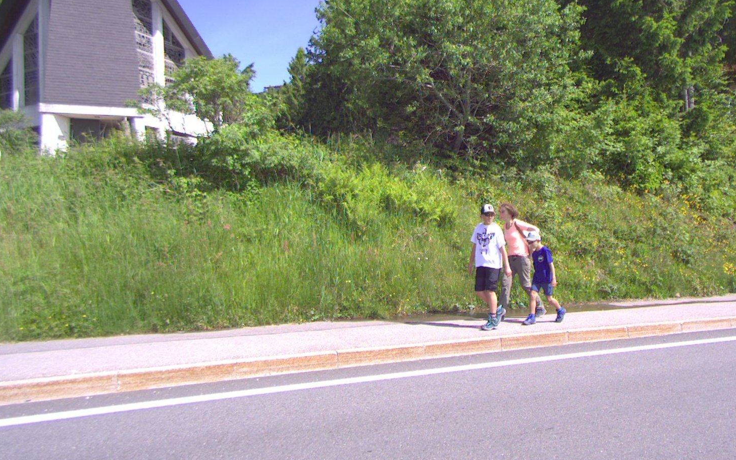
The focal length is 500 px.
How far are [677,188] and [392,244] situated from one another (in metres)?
9.71

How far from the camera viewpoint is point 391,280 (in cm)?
822

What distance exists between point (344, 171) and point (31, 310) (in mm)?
5300

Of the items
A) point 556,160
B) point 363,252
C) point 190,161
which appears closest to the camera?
point 363,252

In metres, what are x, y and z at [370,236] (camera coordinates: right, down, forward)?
(0.06, 0.10, 9.07)

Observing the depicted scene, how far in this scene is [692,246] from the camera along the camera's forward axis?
1065 centimetres

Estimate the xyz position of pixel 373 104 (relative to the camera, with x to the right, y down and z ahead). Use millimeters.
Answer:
(163, -3214, 13214)

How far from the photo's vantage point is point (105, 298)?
6986 mm

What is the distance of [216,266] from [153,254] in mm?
910

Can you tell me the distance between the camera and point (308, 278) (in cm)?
803

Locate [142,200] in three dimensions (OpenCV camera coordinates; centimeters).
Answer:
(-378, -49, 870)

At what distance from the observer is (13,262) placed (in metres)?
7.24

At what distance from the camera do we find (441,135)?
12.9 metres

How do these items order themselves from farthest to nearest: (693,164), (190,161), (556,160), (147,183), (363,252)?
(693,164) > (556,160) > (190,161) > (147,183) > (363,252)

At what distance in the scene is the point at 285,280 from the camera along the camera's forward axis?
7.72 meters

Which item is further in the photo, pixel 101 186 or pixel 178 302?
pixel 101 186

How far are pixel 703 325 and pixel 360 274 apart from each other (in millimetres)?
5204

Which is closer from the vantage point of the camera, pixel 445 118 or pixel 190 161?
pixel 190 161

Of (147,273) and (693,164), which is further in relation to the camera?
(693,164)

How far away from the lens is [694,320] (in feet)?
22.6

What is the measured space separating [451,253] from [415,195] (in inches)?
56.7

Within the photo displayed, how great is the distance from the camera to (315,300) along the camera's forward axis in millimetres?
7700

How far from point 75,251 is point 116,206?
1.43m
